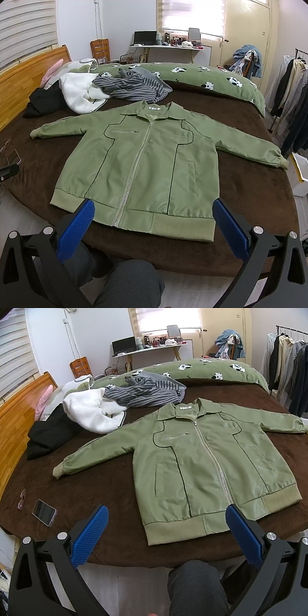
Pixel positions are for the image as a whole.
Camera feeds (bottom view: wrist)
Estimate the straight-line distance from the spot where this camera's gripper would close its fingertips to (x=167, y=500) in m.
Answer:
0.254

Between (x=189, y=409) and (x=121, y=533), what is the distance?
2.039ft

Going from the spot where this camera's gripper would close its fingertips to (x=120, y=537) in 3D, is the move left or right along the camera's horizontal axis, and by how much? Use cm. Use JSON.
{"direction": "left", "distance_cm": 10.1}

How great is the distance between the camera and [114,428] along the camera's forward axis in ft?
2.275

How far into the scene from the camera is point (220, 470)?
39.8 cm

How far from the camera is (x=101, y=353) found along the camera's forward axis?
5.873 ft

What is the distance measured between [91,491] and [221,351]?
88.88 inches

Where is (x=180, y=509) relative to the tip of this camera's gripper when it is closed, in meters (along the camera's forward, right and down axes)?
(0.218, 0.055, 0.084)

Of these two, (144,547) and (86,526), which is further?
(144,547)

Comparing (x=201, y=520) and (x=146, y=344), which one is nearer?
(x=201, y=520)

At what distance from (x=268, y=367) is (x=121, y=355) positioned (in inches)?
70.73

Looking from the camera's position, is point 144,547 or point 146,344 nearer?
point 144,547

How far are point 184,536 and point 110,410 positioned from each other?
2.401 feet

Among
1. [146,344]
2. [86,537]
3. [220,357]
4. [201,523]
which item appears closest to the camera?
[86,537]

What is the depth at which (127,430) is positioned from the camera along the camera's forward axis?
2.144ft

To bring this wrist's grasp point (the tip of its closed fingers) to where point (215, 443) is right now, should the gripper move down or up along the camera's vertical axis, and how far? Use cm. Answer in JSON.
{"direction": "up", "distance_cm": 10.7}

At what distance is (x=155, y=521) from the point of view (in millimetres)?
331

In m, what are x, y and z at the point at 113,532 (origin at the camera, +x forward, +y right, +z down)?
(0.352, -0.113, 0.189)

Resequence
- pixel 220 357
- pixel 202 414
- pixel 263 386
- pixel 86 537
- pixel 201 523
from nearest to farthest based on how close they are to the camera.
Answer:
pixel 86 537
pixel 201 523
pixel 202 414
pixel 263 386
pixel 220 357

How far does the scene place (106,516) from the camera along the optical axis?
0.350 feet

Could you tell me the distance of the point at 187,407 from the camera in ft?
2.284

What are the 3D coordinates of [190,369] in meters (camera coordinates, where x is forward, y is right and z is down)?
(0.846, 0.241, -0.649)

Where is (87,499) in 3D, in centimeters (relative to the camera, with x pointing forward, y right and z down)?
(44.4, -22.6, 12.4)

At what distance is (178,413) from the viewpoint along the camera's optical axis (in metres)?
0.662

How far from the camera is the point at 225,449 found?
0.455 metres

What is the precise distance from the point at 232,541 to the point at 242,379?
106.5 centimetres

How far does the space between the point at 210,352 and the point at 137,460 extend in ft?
7.865
